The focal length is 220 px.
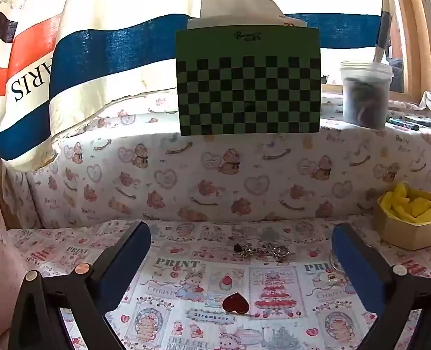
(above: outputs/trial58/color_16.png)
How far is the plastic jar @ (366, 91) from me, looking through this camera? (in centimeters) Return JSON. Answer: {"estimate_cm": 24.2}
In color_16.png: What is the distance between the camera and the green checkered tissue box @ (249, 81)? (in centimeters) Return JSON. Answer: {"estimate_cm": 22.4}
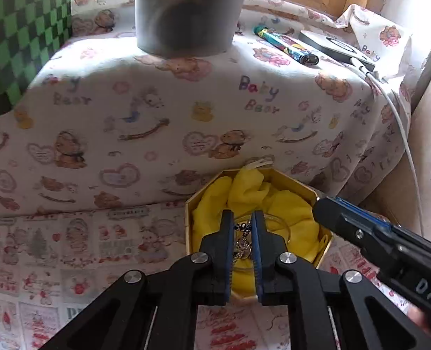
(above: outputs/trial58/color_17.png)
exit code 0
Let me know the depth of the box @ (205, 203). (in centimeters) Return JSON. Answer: {"estimate_cm": 18.5}
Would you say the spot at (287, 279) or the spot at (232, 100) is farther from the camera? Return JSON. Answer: {"estimate": "spot at (232, 100)"}
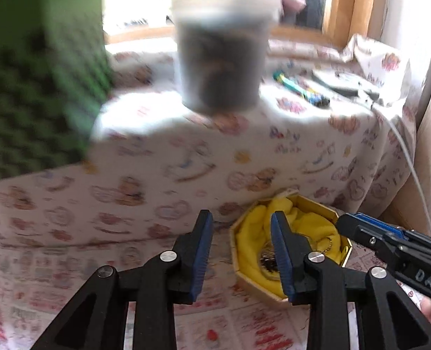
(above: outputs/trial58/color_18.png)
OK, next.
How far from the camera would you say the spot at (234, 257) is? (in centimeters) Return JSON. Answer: {"estimate_cm": 19.0}
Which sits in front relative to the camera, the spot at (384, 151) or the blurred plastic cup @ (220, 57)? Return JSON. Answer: {"estimate": "blurred plastic cup @ (220, 57)"}
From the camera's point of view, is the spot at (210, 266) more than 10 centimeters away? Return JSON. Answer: {"estimate": true}
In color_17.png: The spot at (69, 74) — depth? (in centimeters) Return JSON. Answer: {"estimate_cm": 9.8}
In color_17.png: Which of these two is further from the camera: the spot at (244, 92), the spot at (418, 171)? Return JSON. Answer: {"estimate": "spot at (418, 171)"}
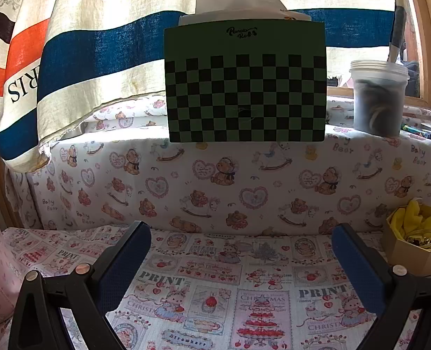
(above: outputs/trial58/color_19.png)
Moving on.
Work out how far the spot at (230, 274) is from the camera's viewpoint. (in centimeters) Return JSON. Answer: {"estimate_cm": 22.5}
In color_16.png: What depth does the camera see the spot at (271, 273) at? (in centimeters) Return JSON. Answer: {"estimate_cm": 21.6}
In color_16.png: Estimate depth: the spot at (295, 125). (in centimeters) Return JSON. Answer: {"estimate_cm": 23.9}
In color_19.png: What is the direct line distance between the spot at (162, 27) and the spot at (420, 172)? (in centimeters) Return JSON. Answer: {"estimate_cm": 39.9}
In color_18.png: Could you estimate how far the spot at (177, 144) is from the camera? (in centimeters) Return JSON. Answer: {"estimate_cm": 16.5}
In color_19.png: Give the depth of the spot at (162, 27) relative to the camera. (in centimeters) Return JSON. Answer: {"estimate_cm": 21.0}
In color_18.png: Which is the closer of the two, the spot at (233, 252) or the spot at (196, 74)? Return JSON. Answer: {"estimate": "spot at (196, 74)"}
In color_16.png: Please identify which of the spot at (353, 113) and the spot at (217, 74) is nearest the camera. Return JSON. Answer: {"estimate": "spot at (217, 74)"}
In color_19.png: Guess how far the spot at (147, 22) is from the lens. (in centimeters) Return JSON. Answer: {"estimate_cm": 20.7}
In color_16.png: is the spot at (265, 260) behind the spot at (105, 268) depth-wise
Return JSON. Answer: {"estimate": true}
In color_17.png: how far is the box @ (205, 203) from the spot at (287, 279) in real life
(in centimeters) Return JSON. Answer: {"estimate_cm": 12.1}
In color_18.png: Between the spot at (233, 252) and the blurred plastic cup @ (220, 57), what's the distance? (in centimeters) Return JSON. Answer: {"estimate_cm": 16.9}
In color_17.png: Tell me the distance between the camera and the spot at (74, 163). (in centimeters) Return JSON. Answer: {"estimate_cm": 14.5}
